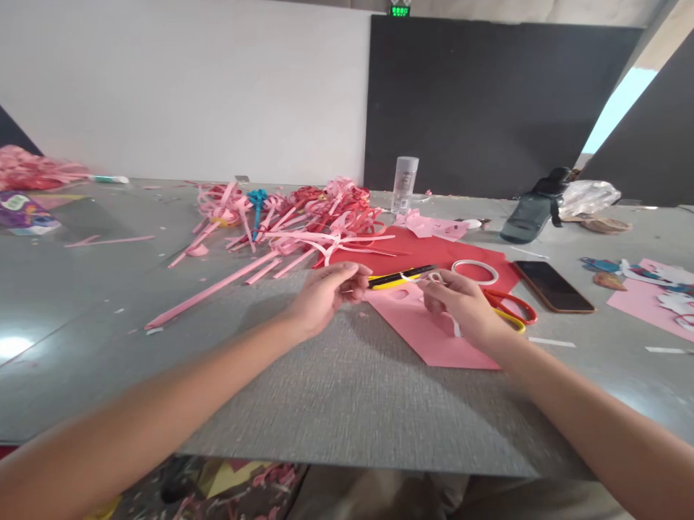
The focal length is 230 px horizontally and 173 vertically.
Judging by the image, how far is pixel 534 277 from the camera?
40.7cm

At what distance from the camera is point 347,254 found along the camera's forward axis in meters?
0.506

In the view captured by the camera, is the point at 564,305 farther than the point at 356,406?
Yes

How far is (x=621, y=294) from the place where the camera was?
0.363 m

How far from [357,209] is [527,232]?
0.442m

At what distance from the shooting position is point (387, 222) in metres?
0.665

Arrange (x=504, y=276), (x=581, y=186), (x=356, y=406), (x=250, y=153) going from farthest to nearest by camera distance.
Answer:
(x=250, y=153) > (x=581, y=186) > (x=504, y=276) > (x=356, y=406)

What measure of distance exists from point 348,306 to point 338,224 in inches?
11.04

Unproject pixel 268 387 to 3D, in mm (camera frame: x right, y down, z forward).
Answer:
(-88, 194, 277)

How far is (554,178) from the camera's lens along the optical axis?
413 mm

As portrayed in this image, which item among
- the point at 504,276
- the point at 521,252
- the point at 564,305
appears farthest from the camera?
the point at 521,252

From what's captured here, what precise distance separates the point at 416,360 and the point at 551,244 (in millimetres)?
550

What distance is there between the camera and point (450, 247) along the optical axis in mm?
512

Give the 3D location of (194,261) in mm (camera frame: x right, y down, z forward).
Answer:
(-305, 4, 518)

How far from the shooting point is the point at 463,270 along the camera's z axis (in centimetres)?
43.3

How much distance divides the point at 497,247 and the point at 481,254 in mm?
71

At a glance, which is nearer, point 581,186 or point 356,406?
point 356,406

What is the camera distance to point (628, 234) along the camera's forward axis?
56.3 cm

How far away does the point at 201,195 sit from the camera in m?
0.726

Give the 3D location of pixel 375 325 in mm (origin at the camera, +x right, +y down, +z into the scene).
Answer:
(45, 131, 340)

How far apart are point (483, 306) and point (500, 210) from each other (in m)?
0.671

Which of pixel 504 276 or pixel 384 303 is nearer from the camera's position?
pixel 384 303

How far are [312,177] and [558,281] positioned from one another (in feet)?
2.881
